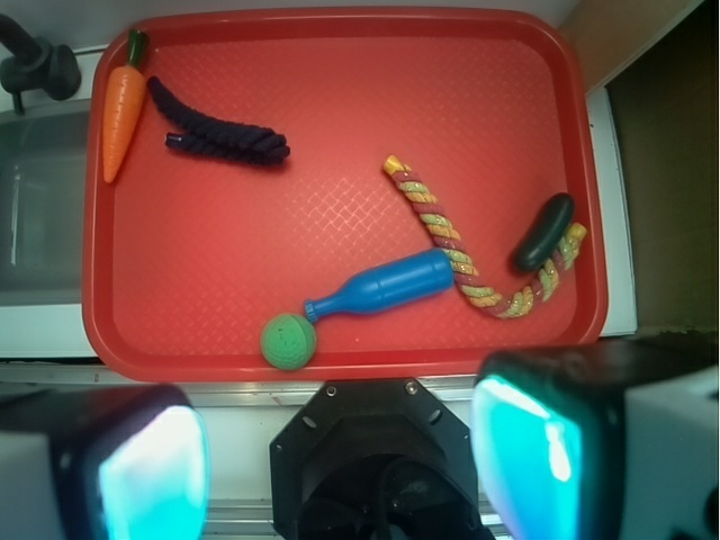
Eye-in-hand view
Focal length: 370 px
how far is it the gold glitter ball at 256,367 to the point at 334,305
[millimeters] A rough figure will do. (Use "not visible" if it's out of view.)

not visible

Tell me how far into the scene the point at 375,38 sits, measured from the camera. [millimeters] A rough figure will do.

307

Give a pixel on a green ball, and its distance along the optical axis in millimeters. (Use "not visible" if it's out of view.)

288,341, 257 mm

